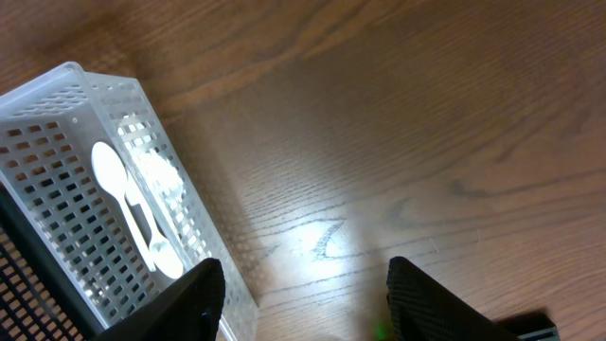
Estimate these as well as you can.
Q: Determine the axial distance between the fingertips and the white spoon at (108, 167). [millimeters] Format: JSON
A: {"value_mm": 248}
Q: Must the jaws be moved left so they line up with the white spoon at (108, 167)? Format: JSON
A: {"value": true}
